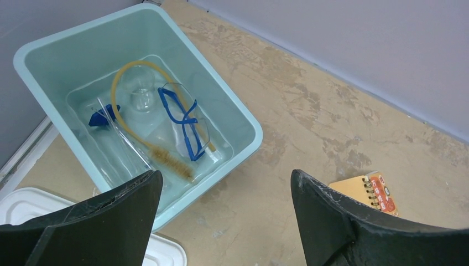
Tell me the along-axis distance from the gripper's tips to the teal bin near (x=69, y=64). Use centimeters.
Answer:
~23.4 cm
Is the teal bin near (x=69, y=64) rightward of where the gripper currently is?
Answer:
no
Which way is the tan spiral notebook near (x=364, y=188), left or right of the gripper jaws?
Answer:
right
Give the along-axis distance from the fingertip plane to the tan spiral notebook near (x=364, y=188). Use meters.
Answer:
~0.165 m
